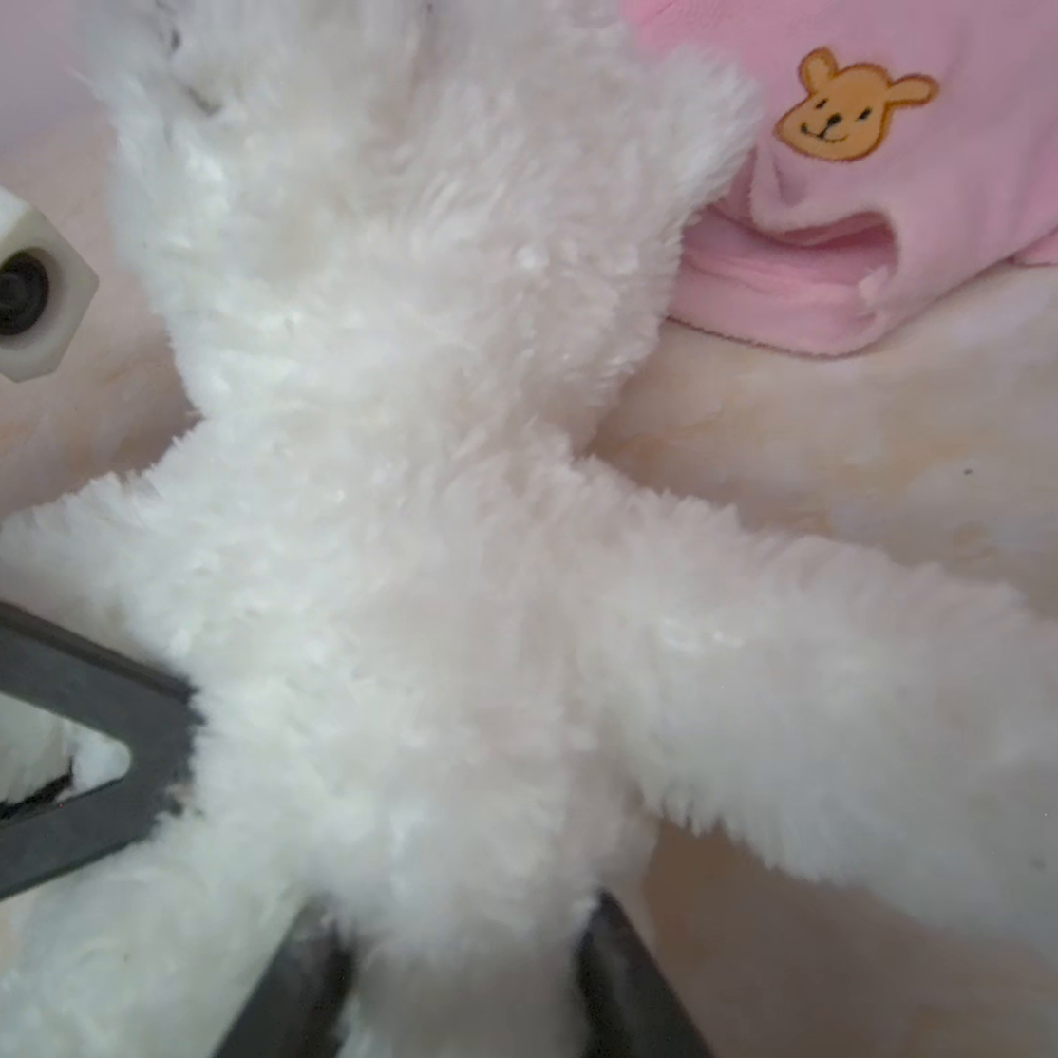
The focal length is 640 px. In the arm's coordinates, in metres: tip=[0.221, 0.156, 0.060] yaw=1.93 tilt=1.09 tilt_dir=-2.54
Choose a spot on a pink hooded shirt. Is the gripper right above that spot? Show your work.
Pink hooded shirt: at (1049, 148)
Going straight down, the gripper lands at: (448, 905)
Error right in the picture ≈ 0.145 m
Error up in the picture ≈ 0.151 m
Picture right, in the arm's axes = (cos(yaw), sin(yaw)) = (cos(1.93), sin(1.93)) = (-0.352, 0.936)
Picture up, in the arm's axes = (-sin(yaw), cos(yaw)) = (-0.936, -0.352)
Move = error right × picture right + error up × picture up = 0.145 × (-0.352, 0.936) + 0.151 × (-0.936, -0.352) = (-0.192, 0.083) m
Goal = tip + move = (0.221, 0.156) + (-0.192, 0.083) = (0.029, 0.239) m
Length of the move = √((-0.192)² + 0.083²) = 0.209 m
Lined up (within 0.02 m)? 0.209 ≥ 0.02, so no
